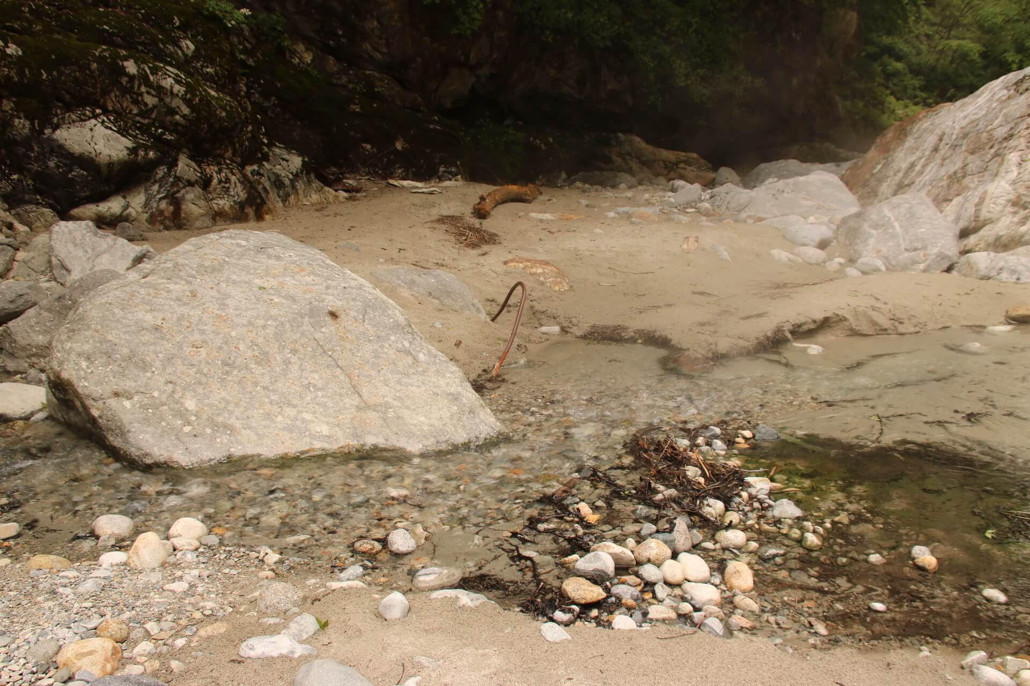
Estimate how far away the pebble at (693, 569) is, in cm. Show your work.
Edges: (678, 554), (708, 582)
True size ~ 12.4 cm
Apparent size = sqrt((708 - 678)**2 + (582 - 554)**2) = 41 px
Focal length ~ 640 px
Depth = focal length * true size / apparent size = 640 * 12.4 / 41 = 193.6 cm
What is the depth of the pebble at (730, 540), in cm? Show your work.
Edges: (714, 539), (746, 539)
True size ~ 10.9 cm
Apparent size = 746 - 714 = 32 px
Depth = focal length * true size / apparent size = 640 * 10.9 / 32 = 218.0 cm
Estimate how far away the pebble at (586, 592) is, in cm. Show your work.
Edges: (563, 581), (601, 601)
True size ~ 12.3 cm
Apparent size = sqrt((601 - 563)**2 + (601 - 581)**2) = 43 px
Depth = focal length * true size / apparent size = 640 * 12.3 / 43 = 183.1 cm
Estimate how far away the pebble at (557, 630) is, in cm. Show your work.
Edges: (540, 634), (569, 634)
True size ~ 7.3 cm
Apparent size = 569 - 540 = 29 px
Depth = focal length * true size / apparent size = 640 * 7.3 / 29 = 161.1 cm
